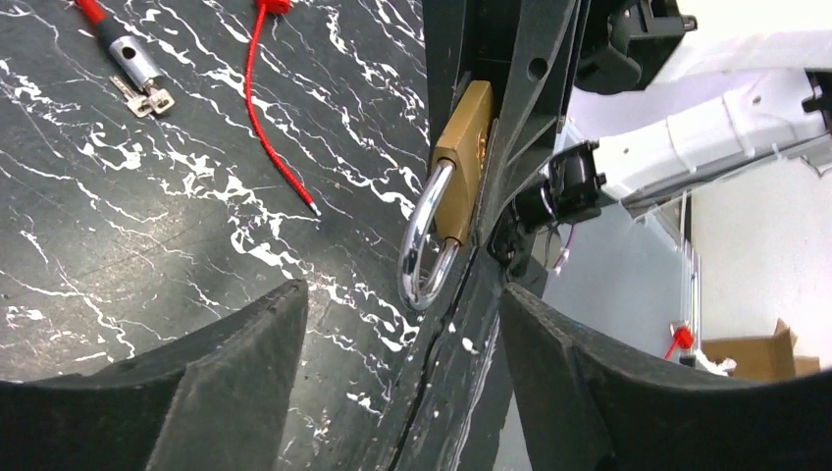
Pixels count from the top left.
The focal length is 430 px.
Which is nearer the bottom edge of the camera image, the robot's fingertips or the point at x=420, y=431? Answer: the point at x=420, y=431
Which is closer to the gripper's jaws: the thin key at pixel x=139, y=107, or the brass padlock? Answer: the brass padlock
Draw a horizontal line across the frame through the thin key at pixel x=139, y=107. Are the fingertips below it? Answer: yes
